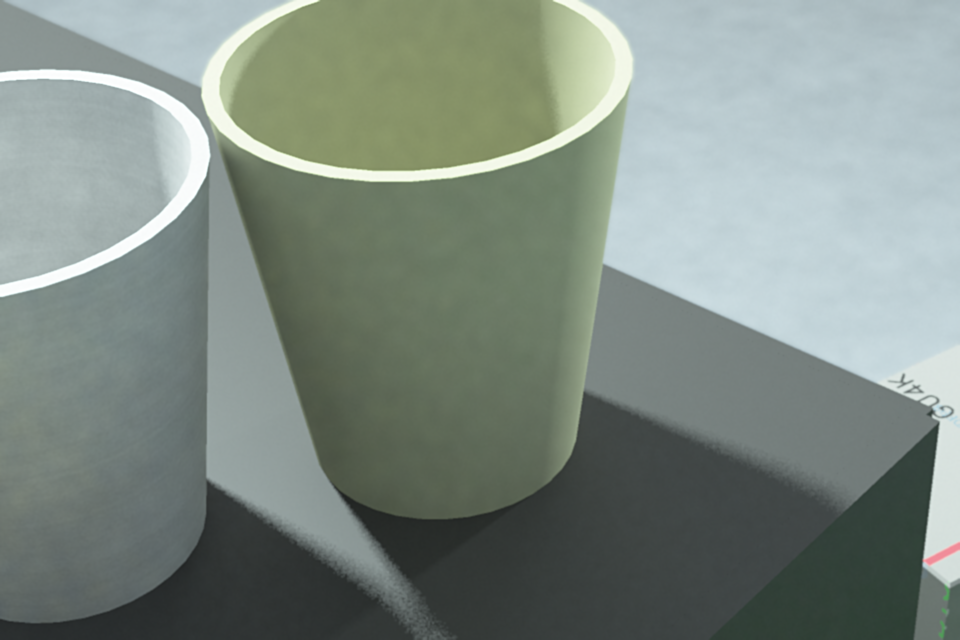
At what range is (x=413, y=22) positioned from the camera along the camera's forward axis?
14.73 inches

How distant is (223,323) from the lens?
1.399ft

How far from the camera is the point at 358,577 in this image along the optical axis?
356 mm

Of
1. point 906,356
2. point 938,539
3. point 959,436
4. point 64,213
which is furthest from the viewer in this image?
point 906,356

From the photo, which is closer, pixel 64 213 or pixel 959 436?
pixel 64 213

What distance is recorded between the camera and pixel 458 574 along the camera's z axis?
14.00 inches

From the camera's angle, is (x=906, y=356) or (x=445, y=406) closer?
(x=445, y=406)

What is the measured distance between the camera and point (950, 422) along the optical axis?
0.517 m

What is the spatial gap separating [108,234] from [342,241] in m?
0.066

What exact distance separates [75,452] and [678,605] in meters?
0.113

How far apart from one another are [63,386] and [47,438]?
0.47 inches

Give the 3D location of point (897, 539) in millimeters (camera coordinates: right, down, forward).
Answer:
(87, 46, 391)

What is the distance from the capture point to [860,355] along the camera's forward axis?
1.941 m

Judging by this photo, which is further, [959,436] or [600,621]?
[959,436]

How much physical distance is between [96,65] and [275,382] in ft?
0.542

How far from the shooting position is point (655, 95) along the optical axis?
7.903 ft

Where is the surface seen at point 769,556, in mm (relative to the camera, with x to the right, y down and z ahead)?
(55, 45, 355)

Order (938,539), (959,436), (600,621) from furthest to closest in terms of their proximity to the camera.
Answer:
(959,436) > (938,539) > (600,621)

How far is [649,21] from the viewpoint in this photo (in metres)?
2.579

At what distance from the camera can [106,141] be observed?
1.169ft

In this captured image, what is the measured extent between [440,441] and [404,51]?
8.1 cm

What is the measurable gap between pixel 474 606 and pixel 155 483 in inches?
2.48

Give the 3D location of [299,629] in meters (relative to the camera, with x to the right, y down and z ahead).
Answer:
(-0.033, 0.057, 0.346)
